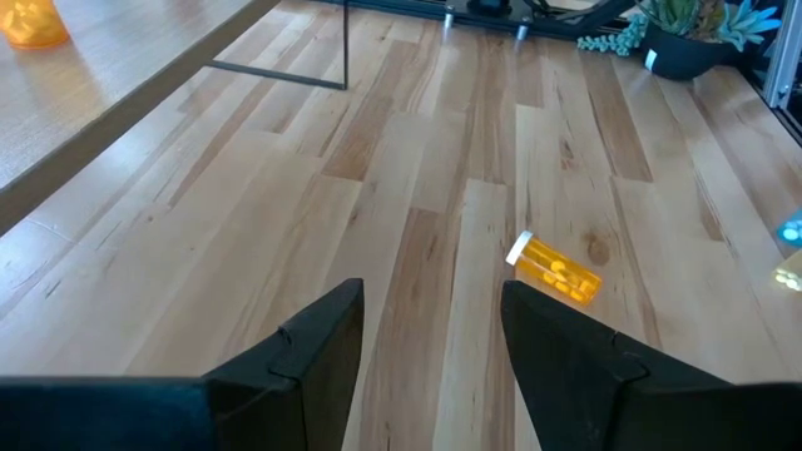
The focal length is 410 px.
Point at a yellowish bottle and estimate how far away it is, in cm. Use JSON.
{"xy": [533, 257], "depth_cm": 29.6}
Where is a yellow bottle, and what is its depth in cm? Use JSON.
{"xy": [31, 25], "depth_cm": 17.6}
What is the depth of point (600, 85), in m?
0.509
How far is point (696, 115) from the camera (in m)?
0.477
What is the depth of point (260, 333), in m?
0.255
